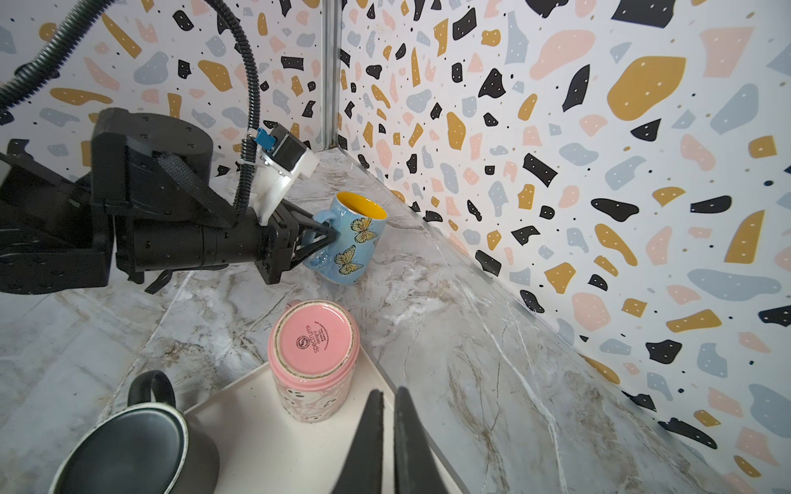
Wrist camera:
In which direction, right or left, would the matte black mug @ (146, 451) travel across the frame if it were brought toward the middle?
right

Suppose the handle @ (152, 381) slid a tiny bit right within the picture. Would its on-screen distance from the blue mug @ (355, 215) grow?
no

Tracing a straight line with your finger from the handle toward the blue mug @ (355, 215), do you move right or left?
right

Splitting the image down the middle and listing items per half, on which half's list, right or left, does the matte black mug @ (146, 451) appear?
left

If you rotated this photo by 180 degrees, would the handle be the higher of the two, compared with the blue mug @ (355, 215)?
yes

